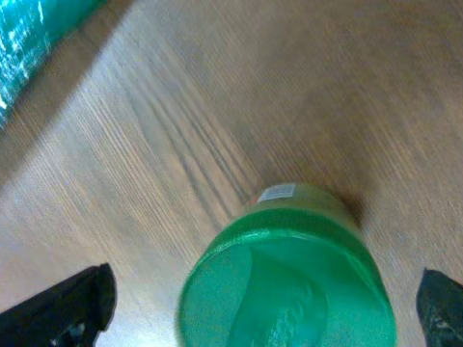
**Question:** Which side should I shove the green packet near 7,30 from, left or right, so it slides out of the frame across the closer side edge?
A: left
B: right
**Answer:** B

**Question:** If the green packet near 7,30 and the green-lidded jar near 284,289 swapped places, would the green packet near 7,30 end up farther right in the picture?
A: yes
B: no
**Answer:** A

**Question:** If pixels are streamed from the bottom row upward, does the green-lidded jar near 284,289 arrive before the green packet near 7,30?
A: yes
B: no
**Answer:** A

